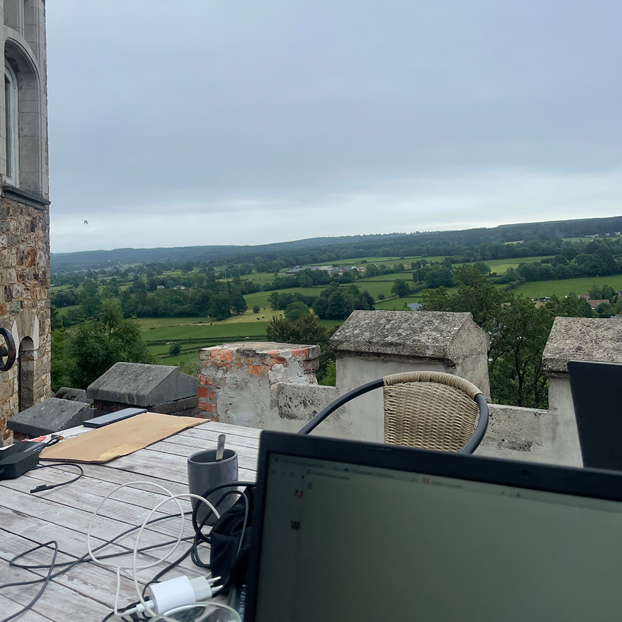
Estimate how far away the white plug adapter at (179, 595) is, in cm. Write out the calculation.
Edges: (137, 605), (219, 579)
Actual size: about 14.0 cm
Size in the image = sqrt((219 - 137)^2 + (605 - 579)^2) = 86 px
Focal length: about 530 px
Depth = focal length * actual size / size in the image = 530 * 14.0 / 86 = 86.3 cm
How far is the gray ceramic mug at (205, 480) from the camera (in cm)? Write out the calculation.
Edges: (200, 451), (200, 522)
Actual size: about 15.5 cm
Size in the image = 522 - 451 = 71 px
Depth = focal length * actual size / size in the image = 530 * 15.5 / 71 = 115.7 cm
